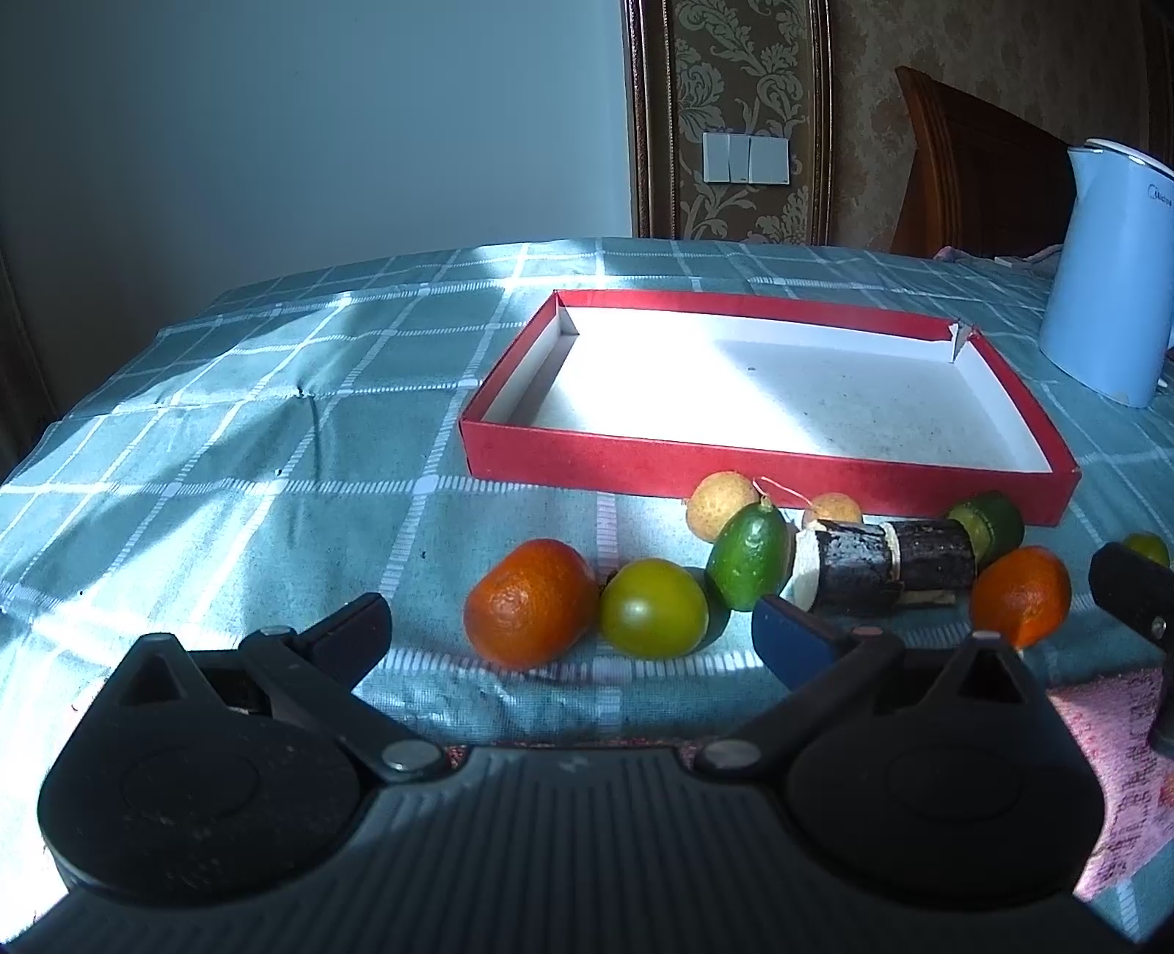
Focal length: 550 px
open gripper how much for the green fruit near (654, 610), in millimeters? around 35 mm
